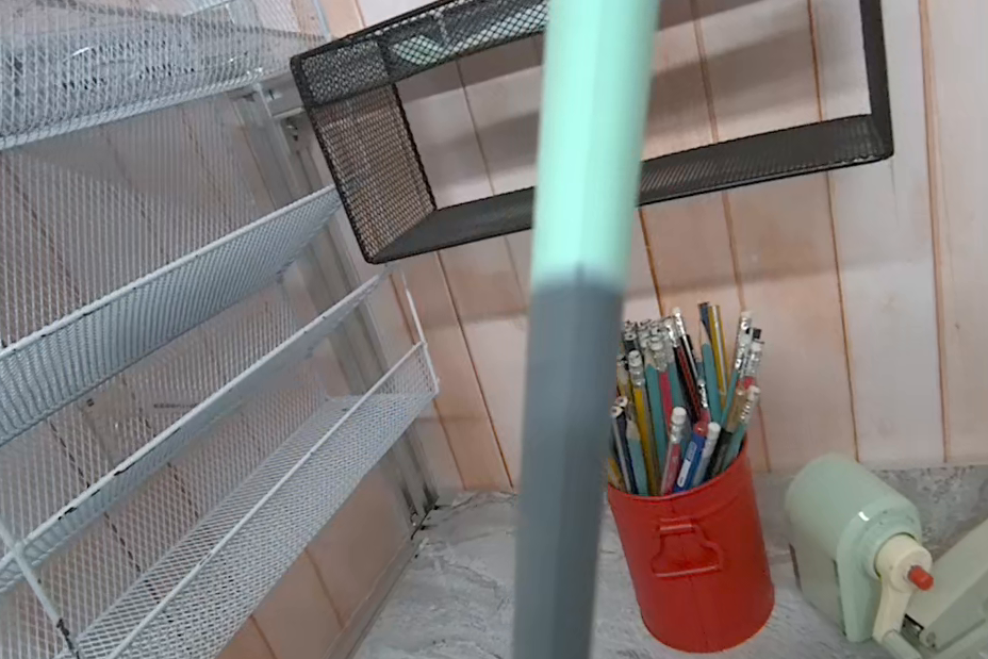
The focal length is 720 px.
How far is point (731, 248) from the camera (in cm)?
53.7
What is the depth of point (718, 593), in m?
0.422
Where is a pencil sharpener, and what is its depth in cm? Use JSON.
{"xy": [902, 597], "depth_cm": 38.0}
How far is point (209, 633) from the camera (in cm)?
36.4
